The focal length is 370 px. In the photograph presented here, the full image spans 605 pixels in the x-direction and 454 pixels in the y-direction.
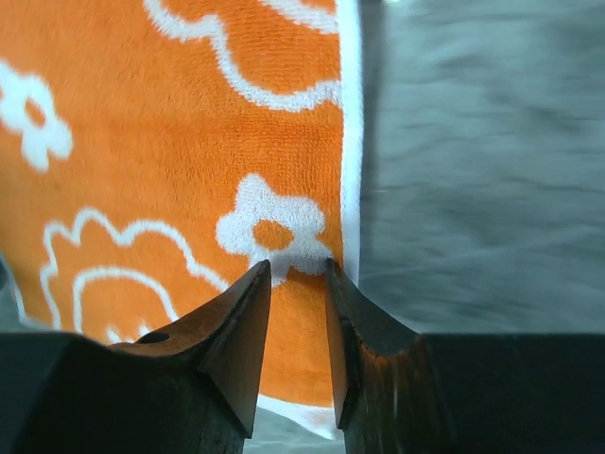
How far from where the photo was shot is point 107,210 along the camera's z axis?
18.8 centimetres

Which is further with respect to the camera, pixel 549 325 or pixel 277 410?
pixel 277 410

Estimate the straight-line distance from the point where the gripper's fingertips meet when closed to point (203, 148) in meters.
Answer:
0.06

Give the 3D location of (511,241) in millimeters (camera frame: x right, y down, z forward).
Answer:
(66, 5, 120)

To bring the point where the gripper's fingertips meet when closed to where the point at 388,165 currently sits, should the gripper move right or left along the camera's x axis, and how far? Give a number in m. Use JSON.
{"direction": "right", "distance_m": 0.032}

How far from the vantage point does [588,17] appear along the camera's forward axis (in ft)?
0.30

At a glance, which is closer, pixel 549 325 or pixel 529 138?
pixel 529 138

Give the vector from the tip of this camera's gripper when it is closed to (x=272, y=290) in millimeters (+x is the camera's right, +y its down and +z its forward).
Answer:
(-11, 10, 14)

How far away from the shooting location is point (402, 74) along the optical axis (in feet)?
0.37

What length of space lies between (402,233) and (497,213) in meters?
0.03

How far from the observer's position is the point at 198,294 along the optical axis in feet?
0.60

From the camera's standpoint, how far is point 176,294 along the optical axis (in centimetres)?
19.1

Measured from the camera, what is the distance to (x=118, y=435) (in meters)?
0.04

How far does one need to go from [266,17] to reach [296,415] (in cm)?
17.6

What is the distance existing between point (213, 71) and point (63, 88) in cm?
8.3

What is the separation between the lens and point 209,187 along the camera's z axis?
15.7 centimetres

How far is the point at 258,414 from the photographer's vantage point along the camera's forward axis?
0.715 feet

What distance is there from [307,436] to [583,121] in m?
0.20

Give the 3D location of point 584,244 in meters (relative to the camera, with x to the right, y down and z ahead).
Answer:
(0.084, 0.006, 0.112)

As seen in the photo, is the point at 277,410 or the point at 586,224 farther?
the point at 277,410

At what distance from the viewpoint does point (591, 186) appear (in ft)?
0.35

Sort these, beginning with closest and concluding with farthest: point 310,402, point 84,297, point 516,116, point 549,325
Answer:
point 516,116, point 549,325, point 310,402, point 84,297

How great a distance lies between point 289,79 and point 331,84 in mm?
15

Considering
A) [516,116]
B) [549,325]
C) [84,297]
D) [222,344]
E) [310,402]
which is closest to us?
[222,344]

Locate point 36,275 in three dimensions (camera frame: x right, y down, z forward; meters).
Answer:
(-0.177, 0.033, 0.238)

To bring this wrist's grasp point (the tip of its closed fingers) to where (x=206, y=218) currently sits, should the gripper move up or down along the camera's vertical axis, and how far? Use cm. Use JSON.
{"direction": "up", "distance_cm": 2.2}

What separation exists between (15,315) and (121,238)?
0.586 ft
